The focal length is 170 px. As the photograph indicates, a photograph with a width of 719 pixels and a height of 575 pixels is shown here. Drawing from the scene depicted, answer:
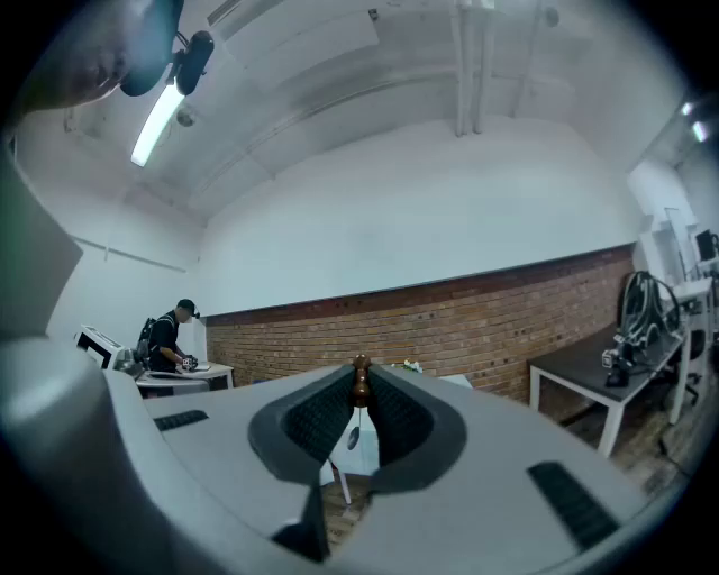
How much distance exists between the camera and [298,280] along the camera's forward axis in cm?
137.8

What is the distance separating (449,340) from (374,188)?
51.70 inches

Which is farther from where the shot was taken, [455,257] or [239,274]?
[239,274]

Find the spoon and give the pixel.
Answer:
(362,384)

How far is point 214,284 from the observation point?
6.094ft

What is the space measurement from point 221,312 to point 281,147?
2.04 m

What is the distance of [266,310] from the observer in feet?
5.37

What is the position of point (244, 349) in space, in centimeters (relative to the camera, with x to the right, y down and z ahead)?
(-135.0, 77.3, 167.4)

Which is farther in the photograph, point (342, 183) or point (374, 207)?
point (342, 183)

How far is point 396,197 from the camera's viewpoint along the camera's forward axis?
1.22 metres

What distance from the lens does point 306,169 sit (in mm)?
1627

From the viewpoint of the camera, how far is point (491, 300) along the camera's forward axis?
1.01 meters

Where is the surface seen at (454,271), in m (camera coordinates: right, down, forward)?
(0.603, -0.079, 1.005)

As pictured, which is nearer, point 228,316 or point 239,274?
point 239,274

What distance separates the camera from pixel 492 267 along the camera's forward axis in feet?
3.03

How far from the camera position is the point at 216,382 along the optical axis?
1.52 meters

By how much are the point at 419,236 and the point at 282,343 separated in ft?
4.99

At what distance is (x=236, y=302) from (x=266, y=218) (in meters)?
0.99
